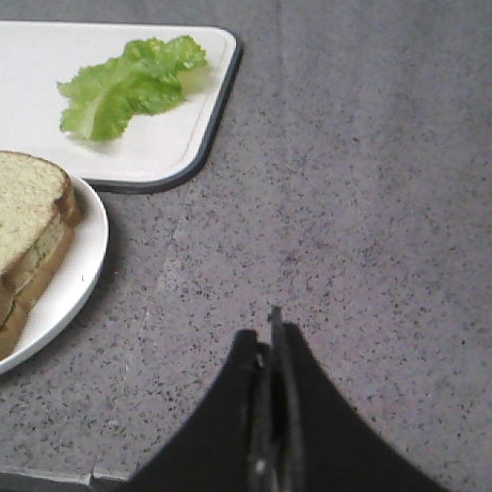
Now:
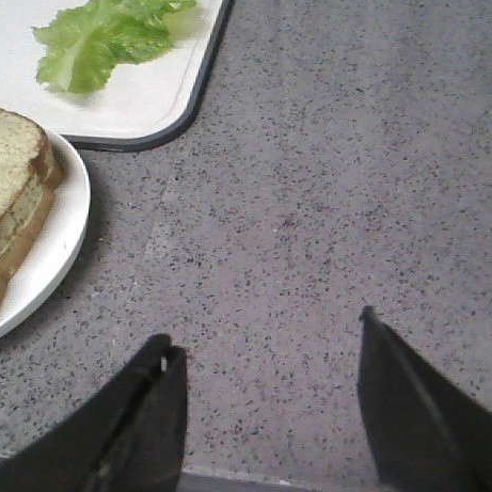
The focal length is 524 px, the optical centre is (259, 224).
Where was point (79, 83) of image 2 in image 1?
[99, 132]
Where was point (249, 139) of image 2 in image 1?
[254, 182]
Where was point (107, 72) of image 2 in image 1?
[124, 122]
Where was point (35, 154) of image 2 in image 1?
[59, 195]
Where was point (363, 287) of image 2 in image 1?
[360, 318]
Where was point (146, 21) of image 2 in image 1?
[162, 78]
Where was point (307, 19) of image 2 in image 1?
[308, 77]
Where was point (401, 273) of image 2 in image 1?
[396, 305]
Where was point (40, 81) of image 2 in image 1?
[63, 130]
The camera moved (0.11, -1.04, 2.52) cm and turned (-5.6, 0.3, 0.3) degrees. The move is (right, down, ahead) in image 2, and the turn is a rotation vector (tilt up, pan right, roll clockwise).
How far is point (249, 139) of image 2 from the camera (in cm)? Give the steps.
Same point in image 1: (254, 182)
Lens distortion: small
With the camera's turn undone = (254, 182) rotated by (5.6, -0.3, -0.3) degrees = (251, 130)
Parallax in y = 130 - 139 = -9 px, too small to triangulate
Depth ≈ 36.8 cm
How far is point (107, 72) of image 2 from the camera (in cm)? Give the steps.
Same point in image 1: (124, 122)
Lens distortion: small
With the camera's turn undone = (124, 122) rotated by (5.6, -0.3, -0.3) degrees = (117, 68)
Parallax in x = 117 - 107 = 10 px
Pixels from centre = 117 - 259 = -142 px
Depth = (focal length · move right - pixels from centre · move ahead) / parallax = (524 · 0.11 - (-142) · 2.52) / 10 = (57.64 - (-357.84)) / 10 = 415.48 / 10 = 41.5 cm
